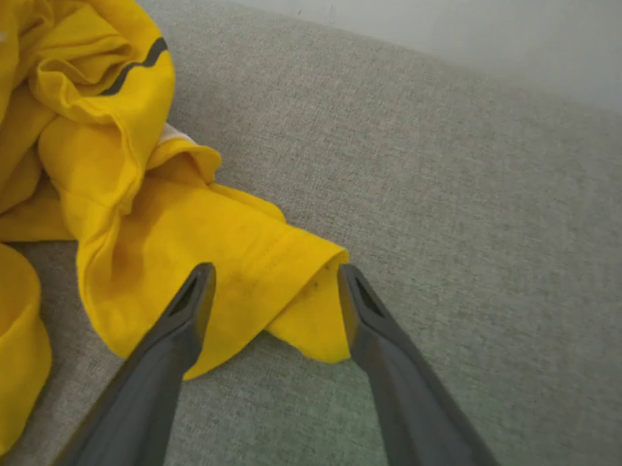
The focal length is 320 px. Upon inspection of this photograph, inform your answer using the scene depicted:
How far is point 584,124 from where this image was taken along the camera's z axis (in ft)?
0.659

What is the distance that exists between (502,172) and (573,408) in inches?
4.17

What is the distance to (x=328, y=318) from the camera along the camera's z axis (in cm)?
11.1

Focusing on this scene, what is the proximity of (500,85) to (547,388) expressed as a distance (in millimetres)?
174

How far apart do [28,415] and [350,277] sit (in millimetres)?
115

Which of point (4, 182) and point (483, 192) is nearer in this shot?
point (4, 182)

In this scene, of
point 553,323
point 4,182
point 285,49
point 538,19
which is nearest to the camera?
point 4,182

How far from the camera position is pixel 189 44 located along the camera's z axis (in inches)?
7.25

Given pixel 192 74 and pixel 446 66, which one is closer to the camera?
pixel 192 74

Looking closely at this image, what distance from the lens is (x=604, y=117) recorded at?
0.684 feet

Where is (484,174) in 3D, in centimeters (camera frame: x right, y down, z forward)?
(8.5, -2.9, 16.8)

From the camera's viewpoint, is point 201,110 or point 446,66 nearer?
point 201,110

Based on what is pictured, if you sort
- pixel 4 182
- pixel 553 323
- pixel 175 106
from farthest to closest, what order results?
pixel 175 106 → pixel 553 323 → pixel 4 182

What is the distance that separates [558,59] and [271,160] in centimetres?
27.9

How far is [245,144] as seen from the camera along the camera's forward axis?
6.01 inches

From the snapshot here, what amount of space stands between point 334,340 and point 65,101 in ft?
0.397

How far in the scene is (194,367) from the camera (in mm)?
105

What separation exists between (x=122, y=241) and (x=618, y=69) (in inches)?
14.88

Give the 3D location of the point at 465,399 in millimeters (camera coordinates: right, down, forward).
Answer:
(54, 59, 118)

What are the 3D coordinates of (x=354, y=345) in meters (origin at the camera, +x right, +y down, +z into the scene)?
(0.011, 0.030, 0.087)

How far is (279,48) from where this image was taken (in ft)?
0.636

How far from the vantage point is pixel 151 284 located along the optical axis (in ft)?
0.344

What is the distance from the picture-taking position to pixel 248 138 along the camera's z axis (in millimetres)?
155
